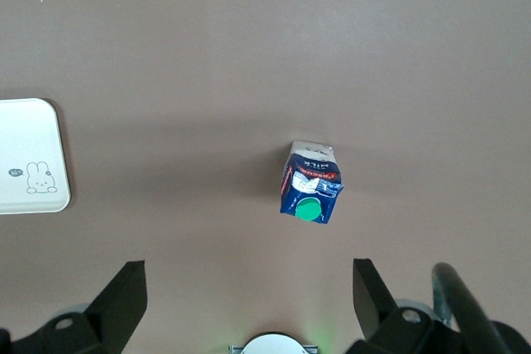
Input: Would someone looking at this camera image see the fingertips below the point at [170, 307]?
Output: nope
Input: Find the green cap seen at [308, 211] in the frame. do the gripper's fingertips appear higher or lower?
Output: lower
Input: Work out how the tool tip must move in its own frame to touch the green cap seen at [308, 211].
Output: right by 6.3 cm, down by 8.0 cm, forward by 31.7 cm
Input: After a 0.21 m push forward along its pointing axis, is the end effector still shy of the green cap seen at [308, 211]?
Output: yep
